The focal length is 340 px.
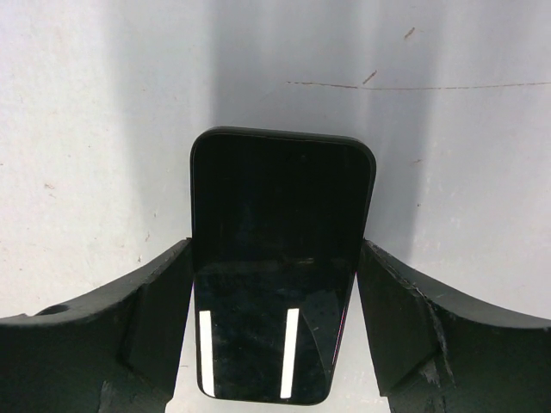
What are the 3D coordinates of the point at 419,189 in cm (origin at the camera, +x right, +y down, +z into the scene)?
(5.6, -0.8, 13.5)

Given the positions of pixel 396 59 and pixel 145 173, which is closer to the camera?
pixel 396 59

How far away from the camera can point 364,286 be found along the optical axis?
0.136m

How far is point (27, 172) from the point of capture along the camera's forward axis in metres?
0.170

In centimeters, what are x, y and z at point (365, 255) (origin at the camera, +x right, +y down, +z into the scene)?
(3.4, 1.9, 13.4)

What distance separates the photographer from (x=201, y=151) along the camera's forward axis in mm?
132

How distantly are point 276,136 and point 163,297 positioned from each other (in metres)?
0.071

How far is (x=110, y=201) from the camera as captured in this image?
16.6 centimetres

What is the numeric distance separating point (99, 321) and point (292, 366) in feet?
0.390

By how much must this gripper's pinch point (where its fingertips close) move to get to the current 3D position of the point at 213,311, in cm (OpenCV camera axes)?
(-2.9, 3.1, 0.8)

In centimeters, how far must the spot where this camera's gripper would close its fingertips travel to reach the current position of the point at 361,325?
6.0

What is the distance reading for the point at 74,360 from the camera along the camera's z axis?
0.061m

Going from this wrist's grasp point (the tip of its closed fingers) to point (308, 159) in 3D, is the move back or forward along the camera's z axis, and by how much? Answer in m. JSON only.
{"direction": "back", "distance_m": 0.020}

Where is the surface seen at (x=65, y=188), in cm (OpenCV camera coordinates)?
(-10.8, -1.0, 16.9)

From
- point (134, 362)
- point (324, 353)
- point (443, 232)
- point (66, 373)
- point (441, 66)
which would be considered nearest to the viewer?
point (66, 373)

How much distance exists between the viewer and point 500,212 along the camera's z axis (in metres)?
0.132

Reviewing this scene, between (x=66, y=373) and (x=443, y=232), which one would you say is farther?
(x=443, y=232)

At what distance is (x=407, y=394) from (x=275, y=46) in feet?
0.403

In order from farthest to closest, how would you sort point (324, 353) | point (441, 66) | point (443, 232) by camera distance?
1. point (324, 353)
2. point (443, 232)
3. point (441, 66)

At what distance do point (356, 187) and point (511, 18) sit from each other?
0.243ft

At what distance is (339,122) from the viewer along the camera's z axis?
131 mm

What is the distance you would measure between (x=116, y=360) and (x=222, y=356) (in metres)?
0.099

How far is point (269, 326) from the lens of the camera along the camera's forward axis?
15.8cm

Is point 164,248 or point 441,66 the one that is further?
point 164,248

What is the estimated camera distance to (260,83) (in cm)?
13.2

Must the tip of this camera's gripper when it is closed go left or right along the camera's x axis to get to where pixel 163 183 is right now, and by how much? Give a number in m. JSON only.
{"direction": "left", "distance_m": 0.053}

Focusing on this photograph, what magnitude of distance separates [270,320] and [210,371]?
0.047m
